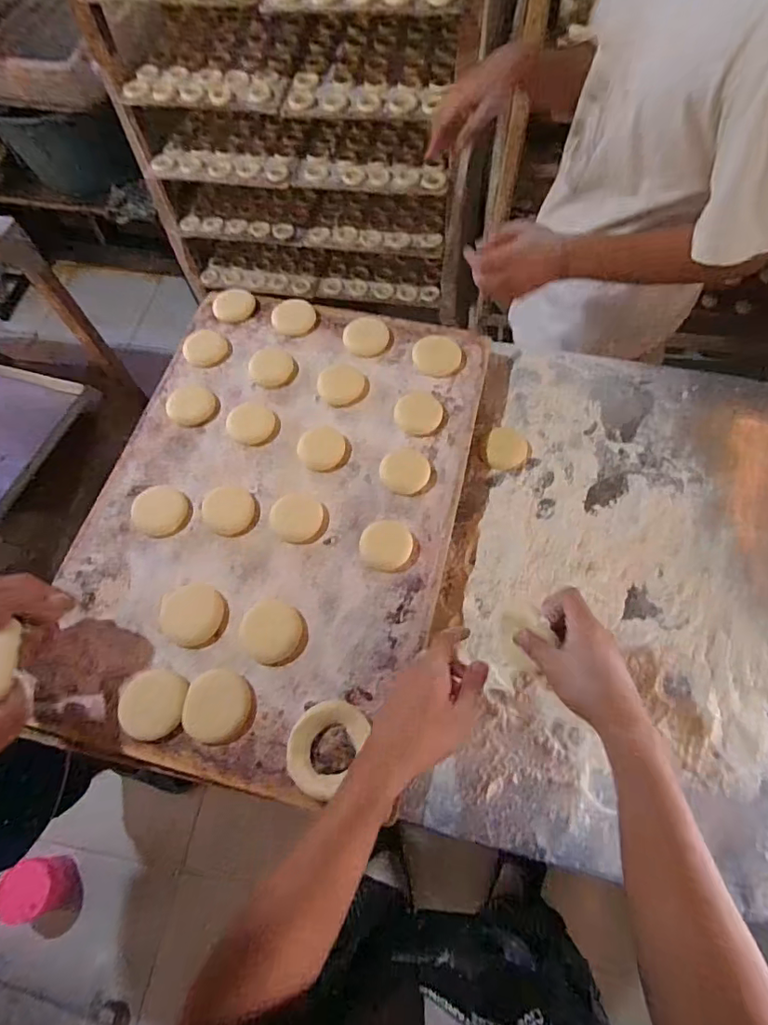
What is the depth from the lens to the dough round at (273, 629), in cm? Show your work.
Opposite edges: (238, 633), (307, 633)
Physical size across the line of sight ≈ 7.4 cm
Size in pixels = 307 - 238 = 69 px
Focal length ≈ 520 px
Distance from the camera = focal length * physical size / size in pixels = 520 * 7.4 / 69 = 55.8 cm
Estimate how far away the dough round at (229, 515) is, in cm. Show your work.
Opposite edges: (200, 511), (258, 511)
Physical size across the line of sight ≈ 6.9 cm
Size in pixels = 258 - 200 = 58 px
Distance from the camera = focal length * physical size / size in pixels = 520 * 6.9 / 58 = 61.9 cm
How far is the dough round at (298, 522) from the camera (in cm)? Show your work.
Opposite edges: (268, 519), (328, 519)
Physical size across the line of sight ≈ 7.1 cm
Size in pixels = 328 - 268 = 60 px
Distance from the camera = focal length * physical size / size in pixels = 520 * 7.1 / 60 = 61.5 cm
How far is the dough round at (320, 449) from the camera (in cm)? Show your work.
Opposite edges: (296, 449), (349, 449)
Physical size across the line of sight ≈ 6.7 cm
Size in pixels = 349 - 296 = 53 px
Distance from the camera = focal length * physical size / size in pixels = 520 * 6.7 / 53 = 65.7 cm
